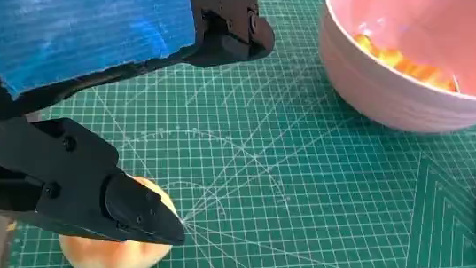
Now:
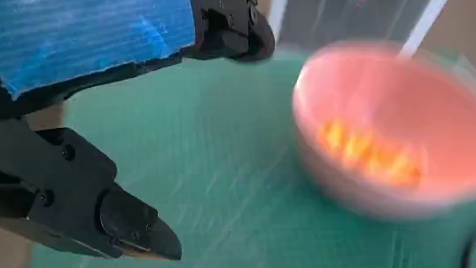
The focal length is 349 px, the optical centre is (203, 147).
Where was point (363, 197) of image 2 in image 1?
[398, 108]
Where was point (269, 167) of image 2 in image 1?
[285, 84]
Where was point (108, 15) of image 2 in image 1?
on the gripper
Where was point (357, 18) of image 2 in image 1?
out of view
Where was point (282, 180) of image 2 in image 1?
[299, 98]
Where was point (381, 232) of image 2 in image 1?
[406, 155]
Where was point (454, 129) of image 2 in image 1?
out of view
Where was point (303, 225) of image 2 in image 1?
[322, 145]
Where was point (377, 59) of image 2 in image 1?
out of view
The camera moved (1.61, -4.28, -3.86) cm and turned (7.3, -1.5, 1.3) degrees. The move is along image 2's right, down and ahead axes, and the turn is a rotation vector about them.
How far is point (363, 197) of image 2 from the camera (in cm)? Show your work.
Match in image 1: (398, 108)
Lens distortion: small
Corrected for the turn = (398, 108) rotated by (-7.3, 1.5, -1.3) degrees = (408, 148)
Shift in y = 148 - 197 = -49 px
Pixels from centre = 148 - 147 = 1 px
Depth = (focal length · move down - pixels from centre · move ahead) / shift = (349 · (-4.28) - 1 · (-3.86)) / (-49) = (-1493.72 - (-3.86)) / (-49) = -1489.86 / (-49) = 30.4 cm
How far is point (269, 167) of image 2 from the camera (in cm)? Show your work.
Match in image 1: (285, 84)
Lens distortion: small
Corrected for the turn = (285, 84) rotated by (-7.3, 1.5, -1.3) degrees = (292, 127)
Shift in y = 127 - 167 = -40 px
Pixels from centre = 127 - 147 = -20 px
Depth = (focal length · move down - pixels from centre · move ahead) / shift = (349 · (-4.28) - (-20) · (-3.86)) / (-40) = (-1493.72 - 77.2) / (-40) = -1570.92 / (-40) = 39.3 cm
